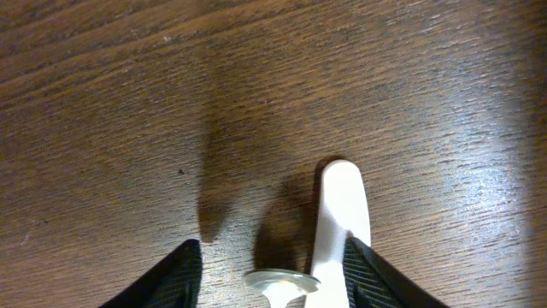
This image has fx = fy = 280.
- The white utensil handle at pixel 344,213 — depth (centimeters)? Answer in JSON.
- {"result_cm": 9.3}
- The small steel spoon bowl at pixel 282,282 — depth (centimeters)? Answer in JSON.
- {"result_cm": 9.3}
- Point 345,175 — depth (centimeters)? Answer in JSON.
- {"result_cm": 8.8}
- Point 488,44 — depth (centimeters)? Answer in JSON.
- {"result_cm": 7.3}
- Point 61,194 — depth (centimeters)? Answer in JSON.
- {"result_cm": 9.9}
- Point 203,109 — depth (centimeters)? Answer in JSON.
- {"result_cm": 8.4}
